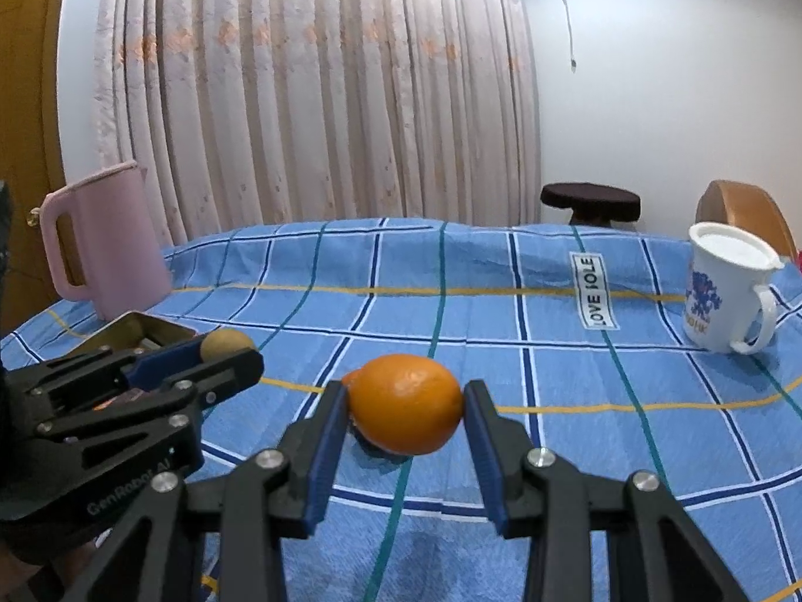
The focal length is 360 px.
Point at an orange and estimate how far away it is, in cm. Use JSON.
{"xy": [405, 400], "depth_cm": 10.9}
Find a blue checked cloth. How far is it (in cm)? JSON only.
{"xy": [424, 594], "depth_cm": 11.9}
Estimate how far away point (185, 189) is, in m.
0.952
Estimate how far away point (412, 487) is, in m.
0.177
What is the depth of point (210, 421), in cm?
22.9
